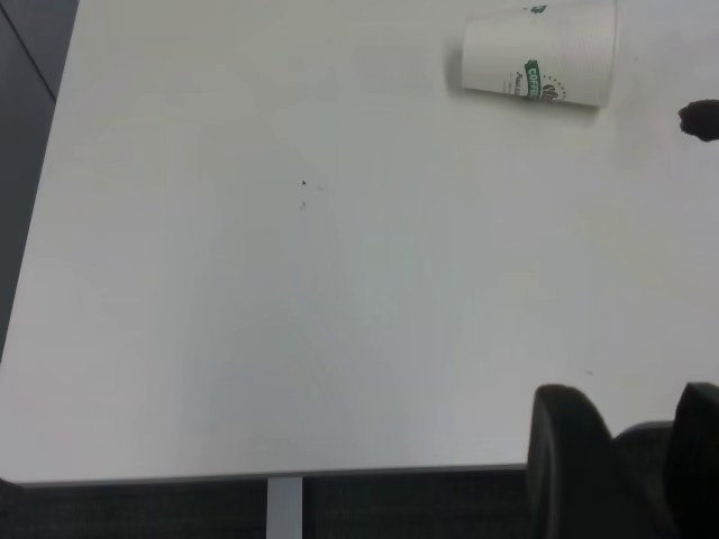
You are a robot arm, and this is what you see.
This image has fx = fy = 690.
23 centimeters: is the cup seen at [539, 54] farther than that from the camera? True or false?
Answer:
true
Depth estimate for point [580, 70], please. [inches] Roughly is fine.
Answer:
21
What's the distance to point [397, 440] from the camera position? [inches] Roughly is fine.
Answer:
18
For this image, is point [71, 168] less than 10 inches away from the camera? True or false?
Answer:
false
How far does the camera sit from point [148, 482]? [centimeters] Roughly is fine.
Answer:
45
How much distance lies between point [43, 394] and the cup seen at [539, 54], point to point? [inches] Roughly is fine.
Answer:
17
